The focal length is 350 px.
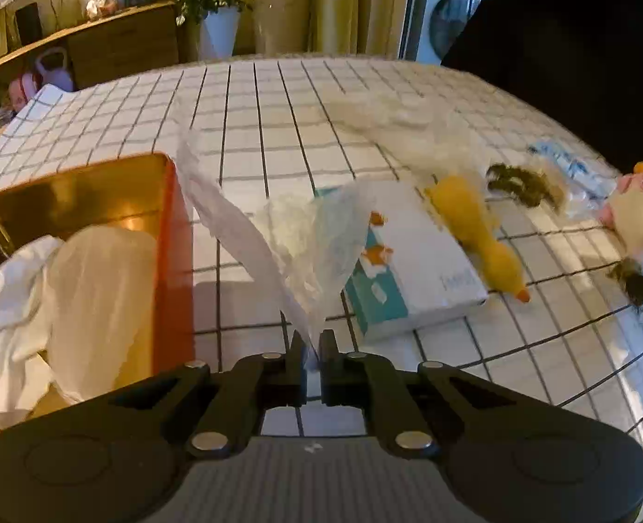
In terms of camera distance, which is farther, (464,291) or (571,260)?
(571,260)

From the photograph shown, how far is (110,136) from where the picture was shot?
1.087 feet

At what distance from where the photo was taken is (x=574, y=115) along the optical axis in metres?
0.459

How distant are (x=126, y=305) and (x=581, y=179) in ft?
1.534

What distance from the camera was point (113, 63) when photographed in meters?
1.156

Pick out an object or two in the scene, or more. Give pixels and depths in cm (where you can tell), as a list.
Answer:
- tabletop (269, 98): 39.4 cm
- gold tin (83, 191): 20.0 cm
- thin white tissue (269, 224)

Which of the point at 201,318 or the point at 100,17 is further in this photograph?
the point at 100,17

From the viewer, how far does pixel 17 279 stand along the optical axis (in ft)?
0.483

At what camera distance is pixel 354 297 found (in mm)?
193

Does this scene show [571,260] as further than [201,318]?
Yes

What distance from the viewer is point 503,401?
68 mm

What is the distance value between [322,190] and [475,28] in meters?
0.662

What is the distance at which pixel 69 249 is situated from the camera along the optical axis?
17.3cm

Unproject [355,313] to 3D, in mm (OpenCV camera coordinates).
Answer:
(19, 29, 193)

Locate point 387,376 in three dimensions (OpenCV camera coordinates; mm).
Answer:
(18, 31, 90)

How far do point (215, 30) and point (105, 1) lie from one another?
56.8 centimetres

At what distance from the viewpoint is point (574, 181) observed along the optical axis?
0.324m

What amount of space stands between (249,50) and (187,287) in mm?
1860
